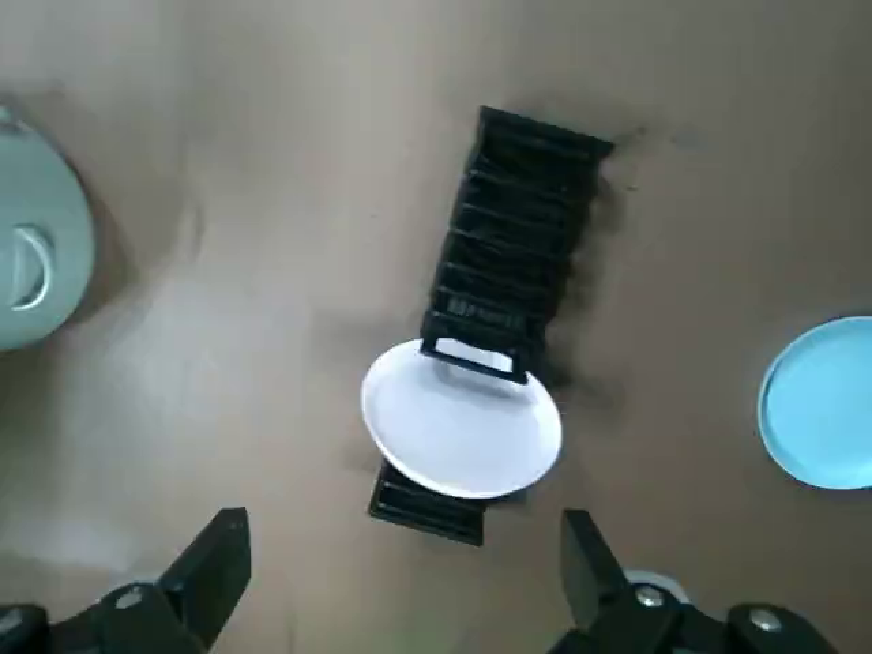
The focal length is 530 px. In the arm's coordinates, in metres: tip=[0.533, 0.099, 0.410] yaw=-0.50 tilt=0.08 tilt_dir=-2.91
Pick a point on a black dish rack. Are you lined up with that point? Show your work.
Black dish rack: at (527, 184)
Spot straight below the gripper: (451, 322)
Error right in the image ≈ 0.074 m
Error up in the image ≈ 0.132 m
Image right, in the arm's axes = (cos(yaw), sin(yaw)) = (cos(-0.50), sin(-0.50)) = (0.878, -0.479)
Image up, in the arm's axes = (-sin(yaw), cos(yaw)) = (0.479, 0.878)
Move = error right × image right + error up × image up = 0.074 × (0.878, -0.479) + 0.132 × (0.479, 0.878) = (0.128, 0.080) m
Goal = tip + move = (0.533, 0.099) + (0.128, 0.080) = (0.661, 0.179) m
Length of the move = √(0.128² + 0.080²) = 0.151 m
Lined up (within 0.02 m)? 0.151 ≥ 0.02, so no
